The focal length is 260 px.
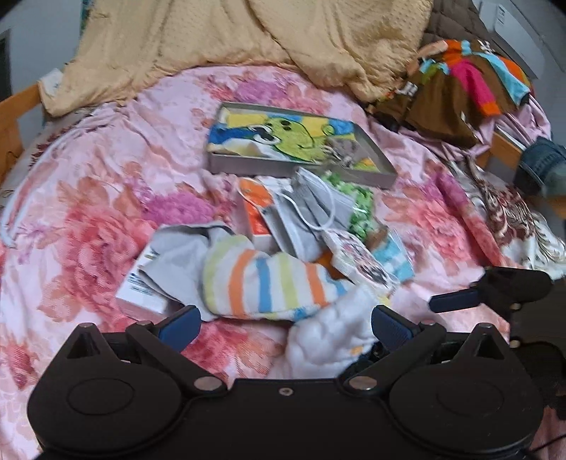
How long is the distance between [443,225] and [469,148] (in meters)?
0.268

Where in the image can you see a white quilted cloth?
[329,339]

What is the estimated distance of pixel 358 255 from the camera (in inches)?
10.47

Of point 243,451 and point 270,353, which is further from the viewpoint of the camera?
point 270,353

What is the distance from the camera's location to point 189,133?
0.495 metres

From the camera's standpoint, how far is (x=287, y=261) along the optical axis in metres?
0.247

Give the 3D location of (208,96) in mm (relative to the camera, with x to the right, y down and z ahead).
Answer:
(-184, -352, 543)

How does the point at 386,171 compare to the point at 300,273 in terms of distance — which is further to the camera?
the point at 386,171

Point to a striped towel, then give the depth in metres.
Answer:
(269, 283), 0.216 metres

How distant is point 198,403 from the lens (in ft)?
0.170

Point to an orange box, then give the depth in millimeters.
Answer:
(255, 209), 325 millimeters

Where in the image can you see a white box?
[141, 287]

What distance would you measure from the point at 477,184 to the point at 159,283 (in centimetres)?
58.7

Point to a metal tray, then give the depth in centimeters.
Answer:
(259, 164), 41.2 centimeters

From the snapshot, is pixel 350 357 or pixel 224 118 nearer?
pixel 350 357

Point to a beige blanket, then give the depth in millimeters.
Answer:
(230, 42), 550 millimeters

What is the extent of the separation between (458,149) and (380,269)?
18.48 inches

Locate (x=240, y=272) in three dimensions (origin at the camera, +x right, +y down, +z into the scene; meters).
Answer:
(-0.038, 0.024, 0.219)

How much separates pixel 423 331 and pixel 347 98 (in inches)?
29.62

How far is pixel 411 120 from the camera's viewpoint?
0.550 metres

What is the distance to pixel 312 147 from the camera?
0.540 m

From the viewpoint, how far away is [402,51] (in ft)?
1.911

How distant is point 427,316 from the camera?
27.1 centimetres
